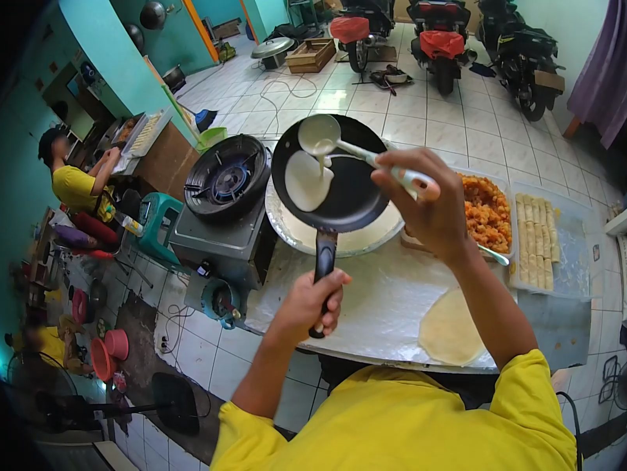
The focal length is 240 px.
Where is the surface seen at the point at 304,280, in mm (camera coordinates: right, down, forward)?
(-13, 63, 336)

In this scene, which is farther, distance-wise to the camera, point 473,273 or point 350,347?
point 350,347

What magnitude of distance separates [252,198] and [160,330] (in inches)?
56.58

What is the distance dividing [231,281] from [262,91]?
2259mm

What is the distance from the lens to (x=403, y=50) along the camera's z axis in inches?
82.28

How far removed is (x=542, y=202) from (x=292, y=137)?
26.00 inches

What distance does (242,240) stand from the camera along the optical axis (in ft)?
1.627

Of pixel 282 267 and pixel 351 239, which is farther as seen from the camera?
pixel 282 267

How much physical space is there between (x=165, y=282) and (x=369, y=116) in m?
1.963

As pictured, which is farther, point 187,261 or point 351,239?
point 187,261

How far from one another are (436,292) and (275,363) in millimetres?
357

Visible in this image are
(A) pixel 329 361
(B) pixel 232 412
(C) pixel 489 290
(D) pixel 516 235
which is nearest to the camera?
(C) pixel 489 290

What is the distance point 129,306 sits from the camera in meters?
1.540

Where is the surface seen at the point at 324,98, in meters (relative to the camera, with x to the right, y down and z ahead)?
(0.149, -2.595, 4.072)

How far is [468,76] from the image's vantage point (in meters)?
1.675

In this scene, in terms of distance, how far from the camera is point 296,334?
0.309 metres

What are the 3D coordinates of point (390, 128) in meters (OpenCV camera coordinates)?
(0.537, -0.774, 1.545)

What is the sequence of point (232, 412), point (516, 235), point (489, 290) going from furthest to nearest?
point (516, 235), point (232, 412), point (489, 290)

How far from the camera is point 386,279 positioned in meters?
0.498

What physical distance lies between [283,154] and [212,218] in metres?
0.258

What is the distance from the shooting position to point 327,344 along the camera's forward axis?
476 millimetres

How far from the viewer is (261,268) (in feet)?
1.719

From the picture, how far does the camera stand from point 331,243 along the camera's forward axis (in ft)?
1.216
